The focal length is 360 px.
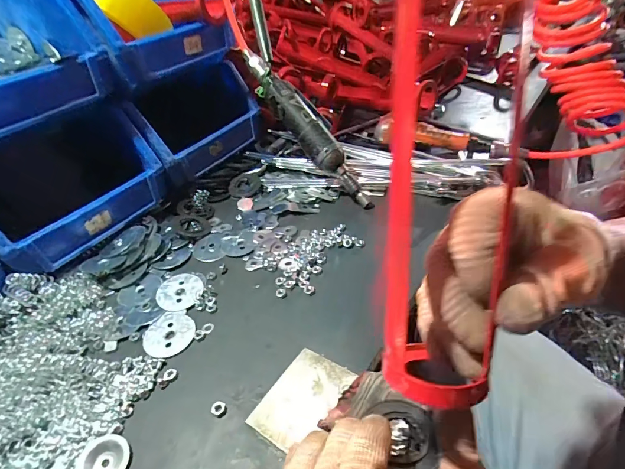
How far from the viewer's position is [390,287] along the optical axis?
36.2 cm

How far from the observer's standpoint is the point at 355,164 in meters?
0.532

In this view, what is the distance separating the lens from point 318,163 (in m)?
0.478

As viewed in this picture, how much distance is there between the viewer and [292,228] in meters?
0.458

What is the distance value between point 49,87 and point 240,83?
270mm

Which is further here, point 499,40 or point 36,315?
point 499,40

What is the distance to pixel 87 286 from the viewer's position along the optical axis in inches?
15.86

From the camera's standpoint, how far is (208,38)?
1.719 ft

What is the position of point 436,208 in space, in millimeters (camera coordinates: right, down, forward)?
(156, -32, 459)

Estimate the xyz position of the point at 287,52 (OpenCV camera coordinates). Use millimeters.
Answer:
(-50, -372, 746)

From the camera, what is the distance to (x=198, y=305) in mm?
372

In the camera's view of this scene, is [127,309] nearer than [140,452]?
No

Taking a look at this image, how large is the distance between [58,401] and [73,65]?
338 millimetres

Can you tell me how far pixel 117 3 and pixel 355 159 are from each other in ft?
1.198

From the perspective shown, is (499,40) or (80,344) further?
(499,40)

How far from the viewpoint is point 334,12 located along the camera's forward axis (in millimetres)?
804

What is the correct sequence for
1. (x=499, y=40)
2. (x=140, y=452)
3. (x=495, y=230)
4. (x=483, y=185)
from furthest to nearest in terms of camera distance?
(x=499, y=40) > (x=483, y=185) > (x=140, y=452) > (x=495, y=230)

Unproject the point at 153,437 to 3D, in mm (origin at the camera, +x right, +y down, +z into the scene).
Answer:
(-118, 151, 272)

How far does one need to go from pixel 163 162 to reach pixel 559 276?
18.11 inches

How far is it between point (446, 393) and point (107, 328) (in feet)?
1.079

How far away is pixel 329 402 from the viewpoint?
0.274 metres

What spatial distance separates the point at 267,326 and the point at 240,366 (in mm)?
46

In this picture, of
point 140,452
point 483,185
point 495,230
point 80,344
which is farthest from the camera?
point 483,185
